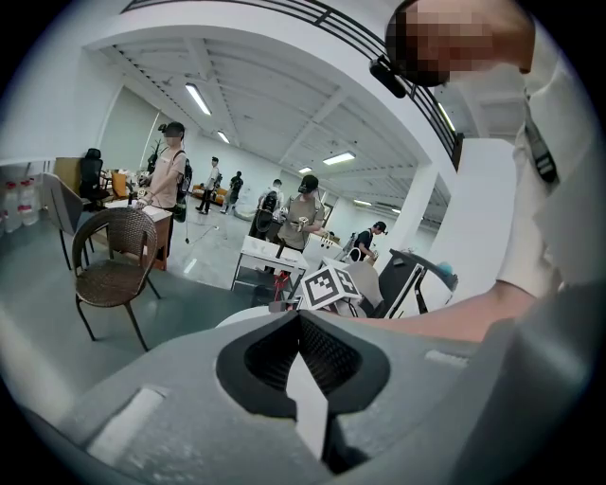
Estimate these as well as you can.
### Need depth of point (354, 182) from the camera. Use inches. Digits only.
166.2

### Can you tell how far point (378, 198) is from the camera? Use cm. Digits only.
422.9

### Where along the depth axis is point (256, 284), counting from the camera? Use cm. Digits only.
141.8

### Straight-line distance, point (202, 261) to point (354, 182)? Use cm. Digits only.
453.5

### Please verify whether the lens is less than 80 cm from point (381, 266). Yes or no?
No

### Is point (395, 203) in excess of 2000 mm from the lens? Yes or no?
Yes

